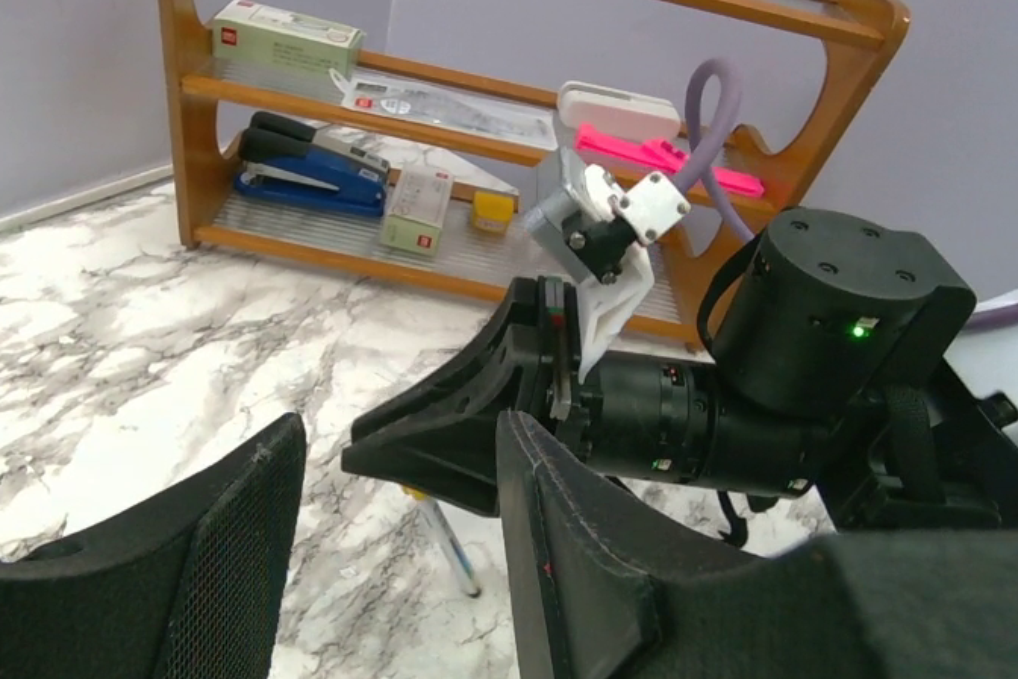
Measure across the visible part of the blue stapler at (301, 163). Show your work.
Real size ≈ 14.6 cm
Opposite edges: (237, 151), (386, 179)
Size in the image = √((386 − 237)² + (179 − 151)²) = 152 px
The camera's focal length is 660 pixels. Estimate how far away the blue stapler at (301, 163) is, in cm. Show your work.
Depth = focal length × real size ÷ size in the image = 660 × 14.6 ÷ 152 = 63.4 cm
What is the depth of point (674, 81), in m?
0.68
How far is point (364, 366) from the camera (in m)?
0.53
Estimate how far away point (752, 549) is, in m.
0.47
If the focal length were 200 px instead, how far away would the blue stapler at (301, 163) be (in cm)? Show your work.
Depth = focal length × real size ÷ size in the image = 200 × 14.6 ÷ 152 = 19.2 cm
